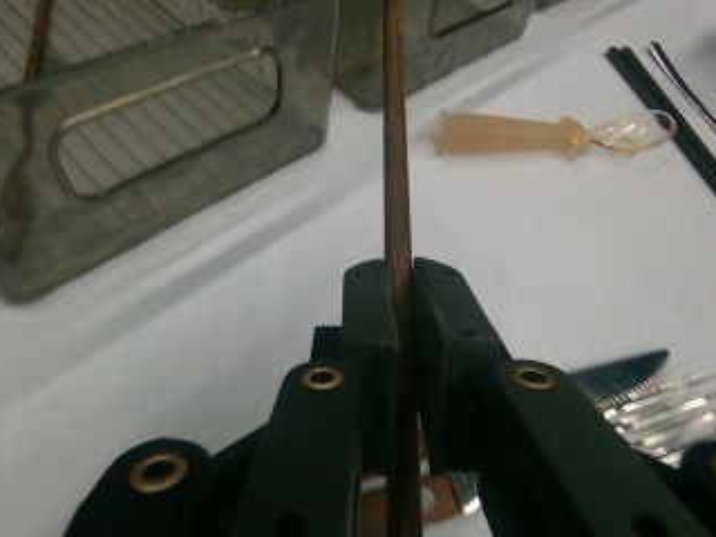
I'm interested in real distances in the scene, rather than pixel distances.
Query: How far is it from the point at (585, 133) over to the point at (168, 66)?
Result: 20.6 centimeters
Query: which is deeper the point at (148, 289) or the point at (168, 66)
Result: the point at (148, 289)
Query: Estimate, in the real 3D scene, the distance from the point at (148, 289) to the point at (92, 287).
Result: 2.0 centimeters
